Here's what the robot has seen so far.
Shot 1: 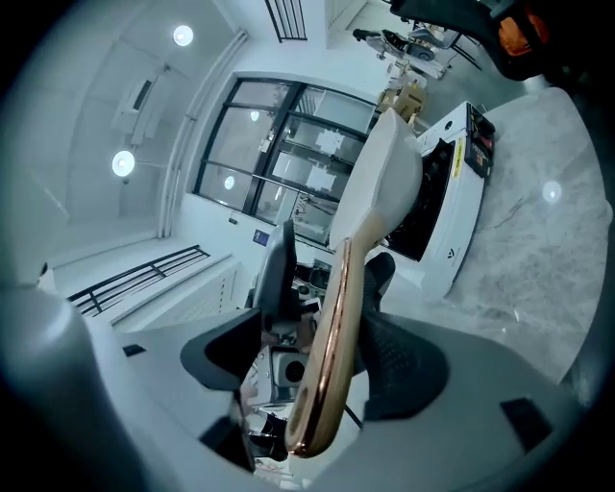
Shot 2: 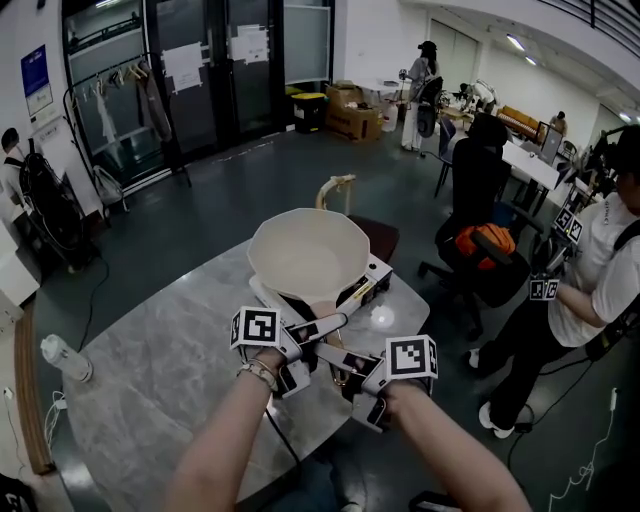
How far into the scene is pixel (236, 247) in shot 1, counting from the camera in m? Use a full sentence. The range from the camera to pixel (236, 247) in shot 1 is 2.95 m.
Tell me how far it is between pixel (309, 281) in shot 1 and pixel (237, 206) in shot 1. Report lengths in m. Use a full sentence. Going straight from pixel (309, 281) in shot 1 to pixel (237, 206) in shot 1 covers 2.29 m.
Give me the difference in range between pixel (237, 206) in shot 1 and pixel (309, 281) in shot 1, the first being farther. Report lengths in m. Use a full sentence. Pixel (237, 206) in shot 1 sits deeper in the scene than pixel (309, 281) in shot 1, by 0.84 m.
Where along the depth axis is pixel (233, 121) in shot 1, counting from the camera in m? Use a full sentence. Pixel (233, 121) in shot 1 is at a depth of 2.57 m.
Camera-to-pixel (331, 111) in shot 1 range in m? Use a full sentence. Measured from the camera, pixel (331, 111) in shot 1 is 2.32 m away.
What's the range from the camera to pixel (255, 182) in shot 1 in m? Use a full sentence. The distance from the camera to pixel (255, 182) in shot 1 is 2.80 m.
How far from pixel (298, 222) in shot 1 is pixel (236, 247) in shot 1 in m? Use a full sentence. The direct distance between pixel (236, 247) in shot 1 and pixel (298, 222) in shot 1 works out to 1.48 m.
